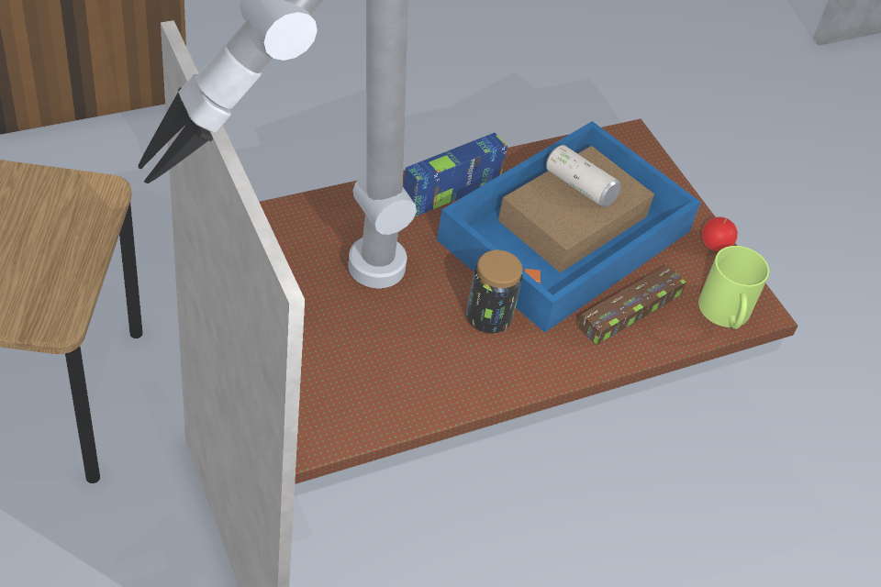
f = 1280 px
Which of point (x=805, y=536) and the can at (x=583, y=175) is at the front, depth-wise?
the can at (x=583, y=175)
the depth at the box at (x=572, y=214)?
2.20m
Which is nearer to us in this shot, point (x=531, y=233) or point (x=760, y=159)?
point (x=531, y=233)
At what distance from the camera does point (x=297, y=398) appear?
1.71m
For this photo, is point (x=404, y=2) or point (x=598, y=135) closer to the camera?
point (x=404, y=2)
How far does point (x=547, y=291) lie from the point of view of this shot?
2.06m
